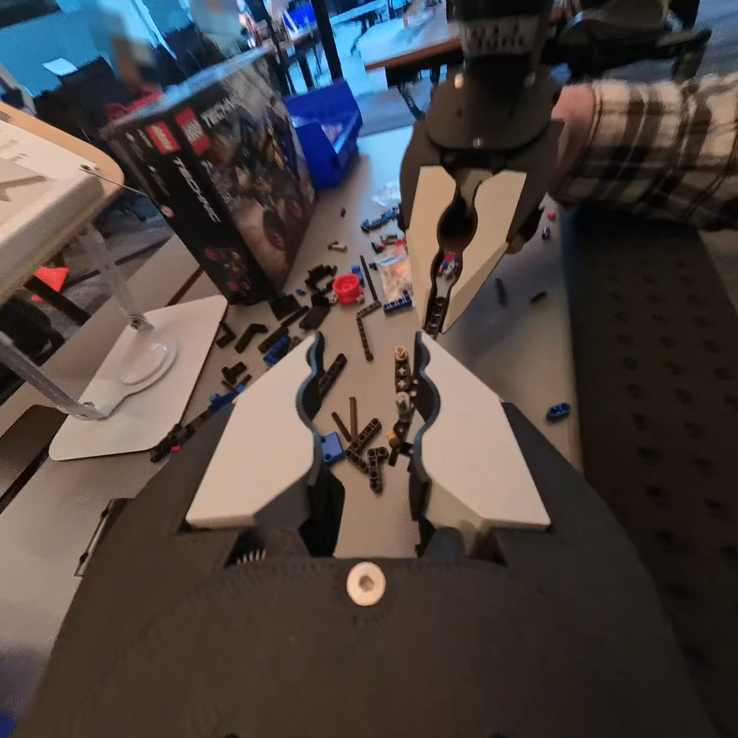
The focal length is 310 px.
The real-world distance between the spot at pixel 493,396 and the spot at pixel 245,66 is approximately 47.8cm.
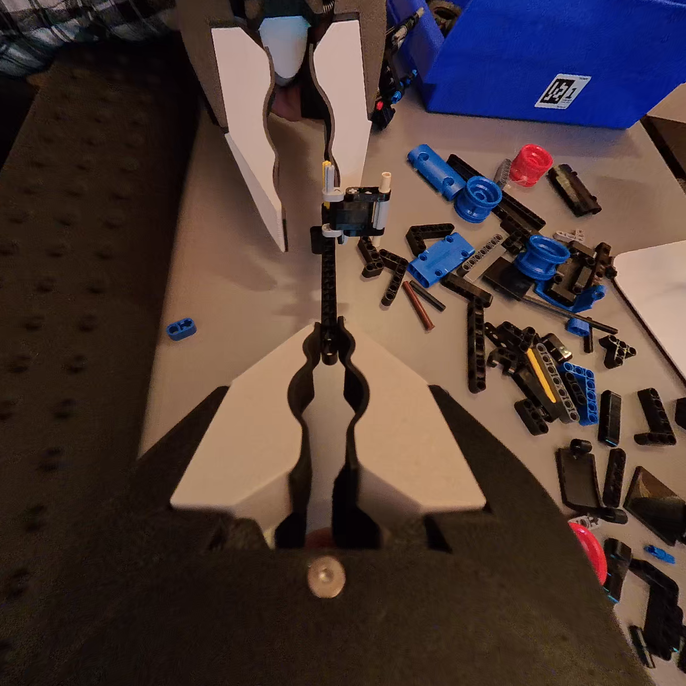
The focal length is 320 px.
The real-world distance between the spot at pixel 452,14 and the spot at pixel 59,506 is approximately 55.4cm.
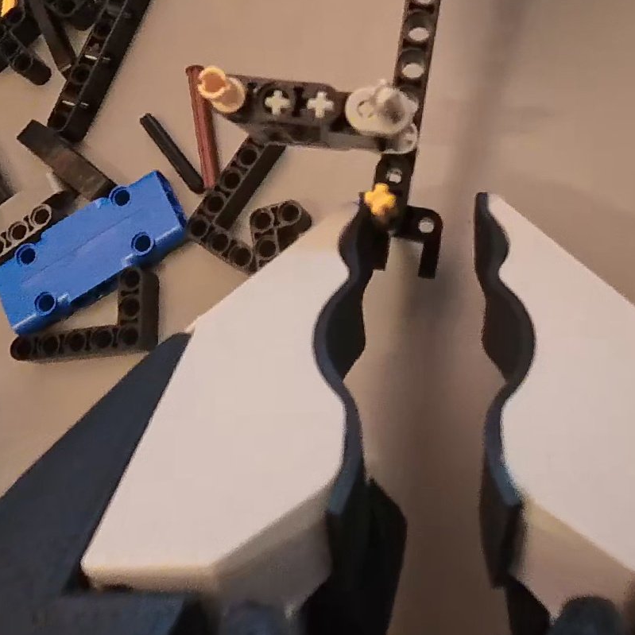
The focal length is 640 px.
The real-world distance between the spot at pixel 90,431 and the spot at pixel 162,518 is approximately 1.8cm.
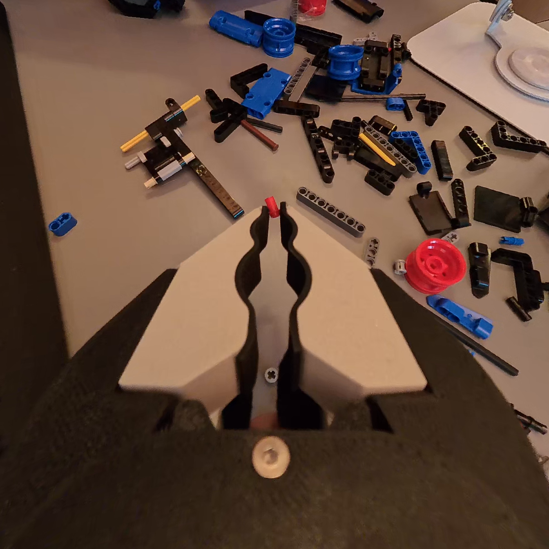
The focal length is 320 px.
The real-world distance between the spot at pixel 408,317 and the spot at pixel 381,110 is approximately 25.1cm.
